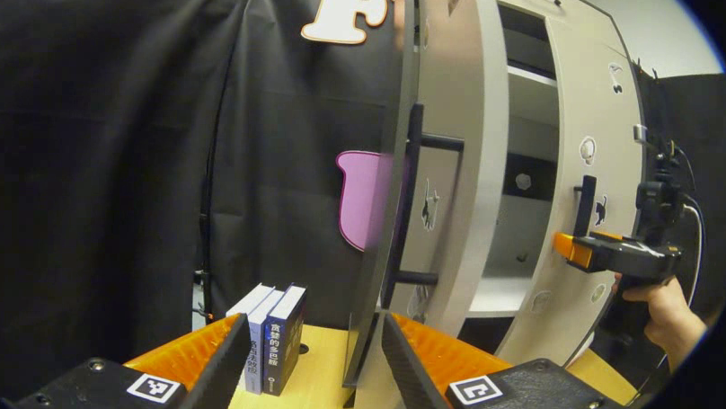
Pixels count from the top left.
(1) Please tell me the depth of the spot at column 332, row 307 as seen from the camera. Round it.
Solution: That's 31 inches.
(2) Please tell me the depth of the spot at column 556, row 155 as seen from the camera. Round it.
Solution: That's 26 inches.
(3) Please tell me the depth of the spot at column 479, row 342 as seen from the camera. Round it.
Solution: That's 23 inches.
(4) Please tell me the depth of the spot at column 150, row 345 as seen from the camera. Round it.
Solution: That's 21 inches.
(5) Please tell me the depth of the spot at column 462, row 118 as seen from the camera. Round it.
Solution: That's 7 inches.
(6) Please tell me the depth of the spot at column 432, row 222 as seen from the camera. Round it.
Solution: That's 9 inches.
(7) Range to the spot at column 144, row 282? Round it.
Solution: 20 inches.
